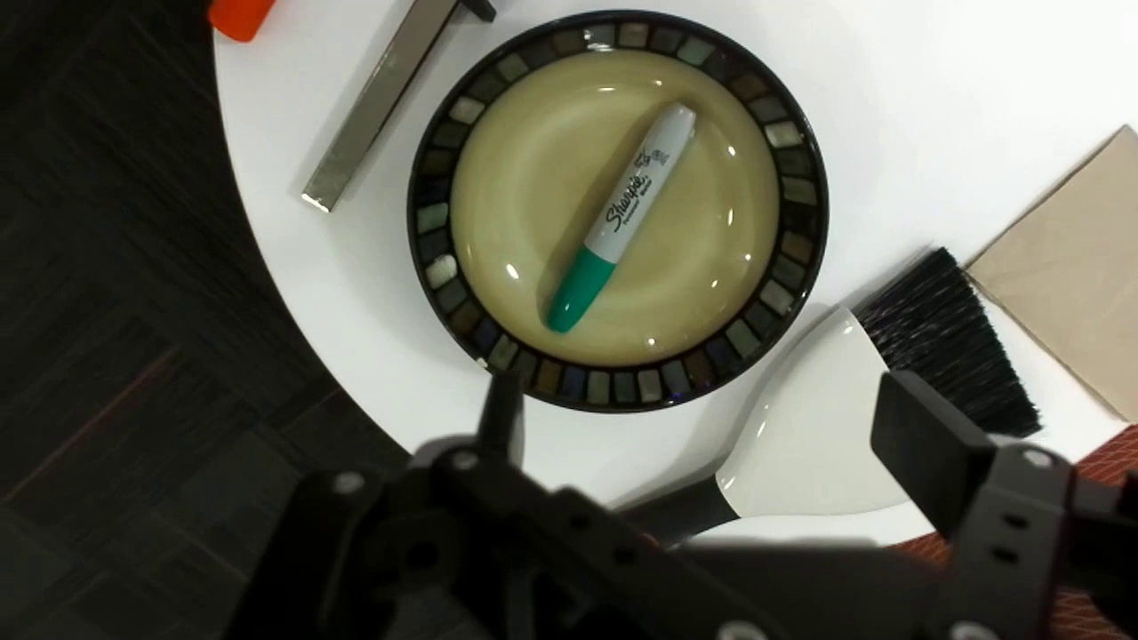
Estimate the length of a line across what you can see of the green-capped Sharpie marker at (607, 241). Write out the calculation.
Physical size ≈ 13.6 cm
Endpoints: (555, 331), (686, 107)
Size in pixels = √((686 − 555)² + (331 − 107)²) = 259 px
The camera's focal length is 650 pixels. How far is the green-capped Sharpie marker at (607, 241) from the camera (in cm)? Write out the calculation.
Distance = focal length × physical size / size in pixels = 650 × 13.6 / 259 = 34.1 cm
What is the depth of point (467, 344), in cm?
33.5
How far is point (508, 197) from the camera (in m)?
0.345
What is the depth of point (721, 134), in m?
0.340
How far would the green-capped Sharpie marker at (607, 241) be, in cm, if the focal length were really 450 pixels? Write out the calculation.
Distance = focal length × physical size / size in pixels = 450 × 13.6 / 259 = 23.6 cm
